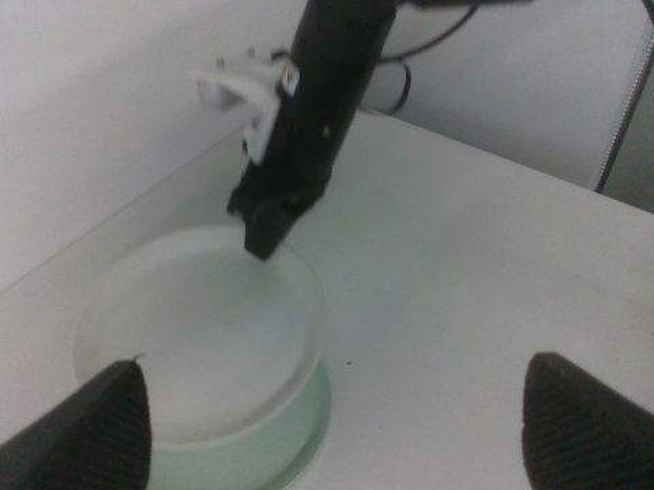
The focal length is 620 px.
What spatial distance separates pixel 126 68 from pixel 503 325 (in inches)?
18.71

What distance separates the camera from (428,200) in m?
0.737

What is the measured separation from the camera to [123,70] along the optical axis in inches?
26.00

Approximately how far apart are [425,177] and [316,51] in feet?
1.335

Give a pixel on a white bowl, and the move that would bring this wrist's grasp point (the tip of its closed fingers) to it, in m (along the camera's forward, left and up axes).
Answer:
(200,342), offset (0.372, 0.103, -0.047)

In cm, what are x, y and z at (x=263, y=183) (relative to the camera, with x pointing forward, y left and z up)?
(44.0, 4.5, 4.4)

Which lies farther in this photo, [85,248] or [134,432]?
[85,248]

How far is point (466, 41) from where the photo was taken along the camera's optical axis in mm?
871

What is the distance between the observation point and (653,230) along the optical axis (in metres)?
0.687

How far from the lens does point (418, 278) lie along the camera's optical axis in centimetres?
65.4

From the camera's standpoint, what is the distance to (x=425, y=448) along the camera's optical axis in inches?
20.36

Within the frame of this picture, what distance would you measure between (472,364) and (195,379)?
0.841 ft

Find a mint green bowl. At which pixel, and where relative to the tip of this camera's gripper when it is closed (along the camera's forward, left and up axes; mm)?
[309, 422], offset (424, 17, -126)

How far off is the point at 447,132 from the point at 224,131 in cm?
36.6

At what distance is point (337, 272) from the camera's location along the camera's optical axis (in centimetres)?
66.6

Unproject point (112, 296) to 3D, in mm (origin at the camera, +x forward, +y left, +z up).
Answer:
(496, 173, -41)

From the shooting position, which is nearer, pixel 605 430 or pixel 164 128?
pixel 605 430

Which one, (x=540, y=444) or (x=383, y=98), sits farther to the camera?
(x=383, y=98)

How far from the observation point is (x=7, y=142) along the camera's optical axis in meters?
0.583
